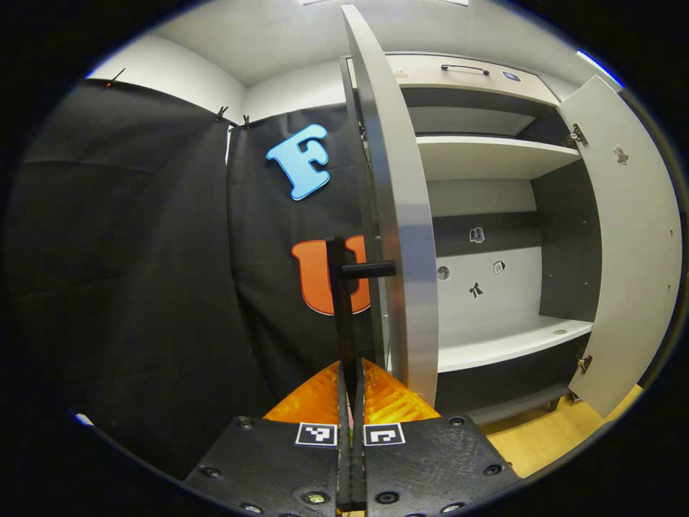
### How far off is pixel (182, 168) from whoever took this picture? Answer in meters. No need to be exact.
That's 0.63 meters.

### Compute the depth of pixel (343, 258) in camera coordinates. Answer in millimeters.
118 millimeters.

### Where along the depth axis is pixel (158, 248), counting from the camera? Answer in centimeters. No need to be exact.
About 56 centimeters.

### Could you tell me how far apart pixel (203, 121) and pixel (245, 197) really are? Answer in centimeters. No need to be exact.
Estimated: 46 centimeters.

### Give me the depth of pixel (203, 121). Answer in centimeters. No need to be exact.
Close to 68 centimeters.

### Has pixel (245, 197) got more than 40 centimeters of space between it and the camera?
yes

